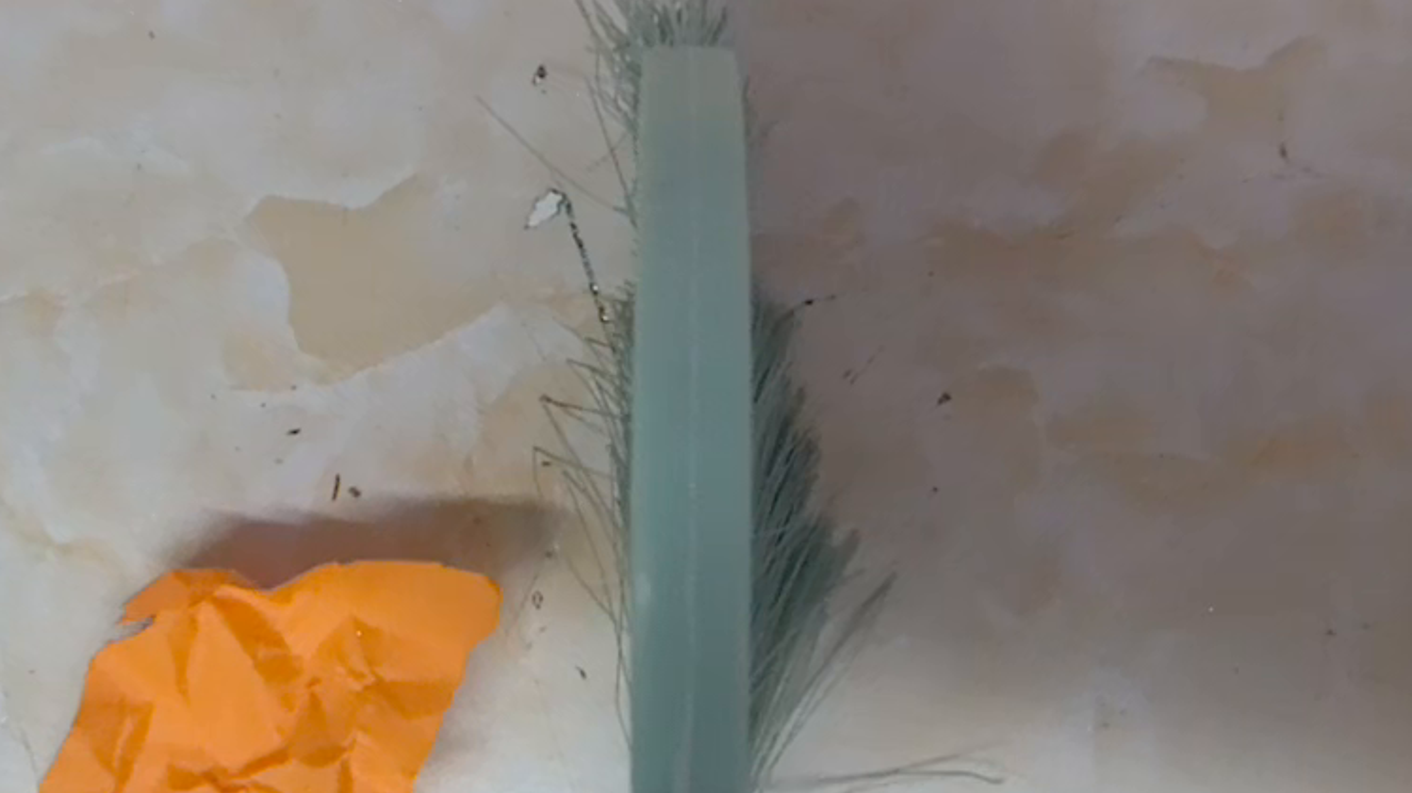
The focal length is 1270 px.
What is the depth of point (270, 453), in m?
0.207
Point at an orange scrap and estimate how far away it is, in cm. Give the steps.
Position in the image: (262, 701)
Edges: (116, 639), (421, 765)
Span in pixels = √((421 − 116)² + (765 − 639)²) = 330 px
Real span ≈ 5.0 cm
Distance from the camera = focal length × real span ÷ span in pixels = 1270 × 5.0 ÷ 330 = 19.2 cm
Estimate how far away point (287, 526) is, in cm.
20.6
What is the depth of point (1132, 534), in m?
0.205
